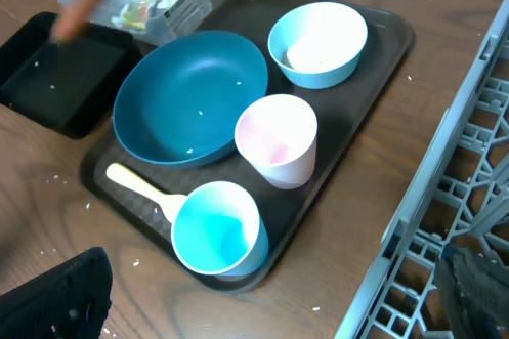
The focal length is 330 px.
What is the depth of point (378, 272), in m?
0.215
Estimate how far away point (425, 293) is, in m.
0.276
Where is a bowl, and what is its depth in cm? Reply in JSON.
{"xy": [319, 35], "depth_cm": 44.4}
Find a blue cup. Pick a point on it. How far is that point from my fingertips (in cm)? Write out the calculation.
Where the fingertips would meet: at (266, 275), depth ≈ 9.5 cm
Blue cup: at (219, 232), depth ≈ 33.3 cm
Forward = object depth − fingertip depth = 33.3 − 9.5 = 23.8 cm
Right of the fingertips ≈ -4.8 cm
Down from the fingertips ≈ 4.5 cm
Distance = √(forward² + right² + down²) = √(23.8² + (-4.8)² + 4.5²) = 24.7 cm
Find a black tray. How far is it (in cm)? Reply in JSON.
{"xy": [255, 6], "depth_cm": 53.2}
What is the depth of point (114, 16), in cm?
52.7
